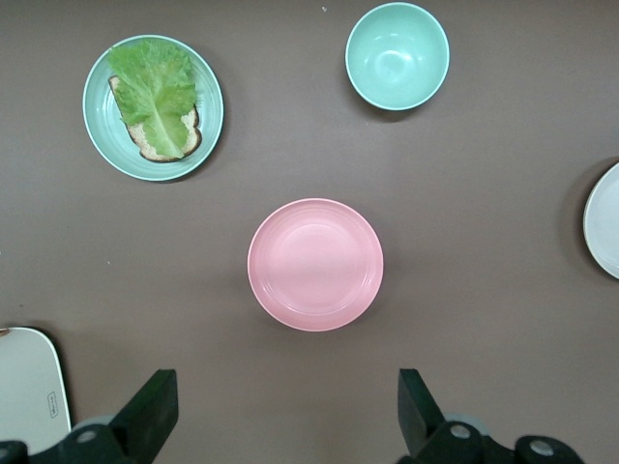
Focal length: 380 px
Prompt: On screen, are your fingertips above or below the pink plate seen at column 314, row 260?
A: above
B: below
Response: B: below

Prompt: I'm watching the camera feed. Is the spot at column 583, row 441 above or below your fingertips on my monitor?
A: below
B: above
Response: A: below

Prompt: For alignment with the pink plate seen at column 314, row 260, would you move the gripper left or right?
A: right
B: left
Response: A: right

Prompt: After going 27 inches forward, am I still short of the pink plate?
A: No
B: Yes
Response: A: No

